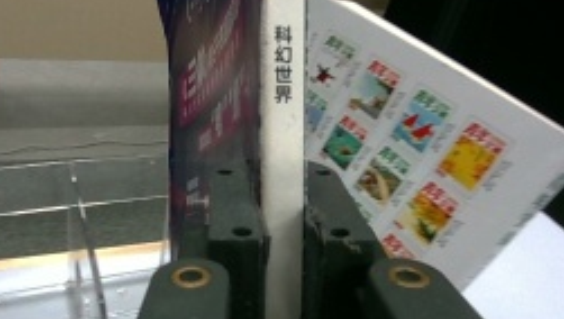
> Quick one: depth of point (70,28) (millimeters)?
1379 mm.
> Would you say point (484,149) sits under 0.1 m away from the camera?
No.
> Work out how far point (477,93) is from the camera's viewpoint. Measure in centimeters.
25.1 cm.
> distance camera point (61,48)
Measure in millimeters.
1402 mm.
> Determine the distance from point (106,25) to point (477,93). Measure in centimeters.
137.5 cm.
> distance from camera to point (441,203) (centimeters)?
25.7 cm.
